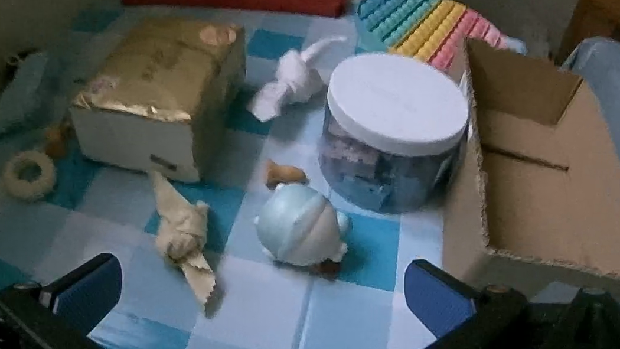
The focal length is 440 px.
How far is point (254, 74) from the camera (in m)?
0.40
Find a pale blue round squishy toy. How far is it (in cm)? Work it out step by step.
Position in the image: (301, 229)
Opposite edges: (264, 205), (344, 256)
Span in the image = sqrt((344 - 264)^2 + (256 - 205)^2) = 95 px
True span ≈ 5.5 cm
Distance from the camera = focal length * true span / span in the image = 440 * 5.5 / 95 = 25.5 cm
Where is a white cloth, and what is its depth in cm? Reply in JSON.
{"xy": [297, 82], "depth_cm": 35.3}
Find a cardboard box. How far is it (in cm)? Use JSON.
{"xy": [540, 208], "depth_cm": 30.0}
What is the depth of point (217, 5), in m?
0.50
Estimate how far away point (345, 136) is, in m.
0.27
